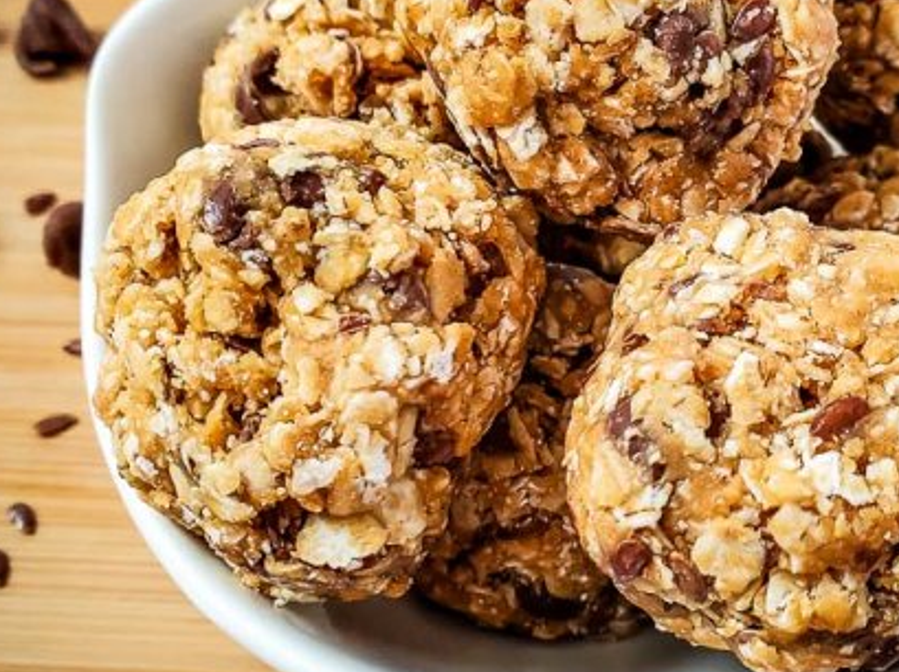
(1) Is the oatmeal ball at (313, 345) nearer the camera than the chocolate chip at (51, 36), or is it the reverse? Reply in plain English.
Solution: Closer: the oatmeal ball
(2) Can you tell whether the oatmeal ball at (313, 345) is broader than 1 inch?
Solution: yes
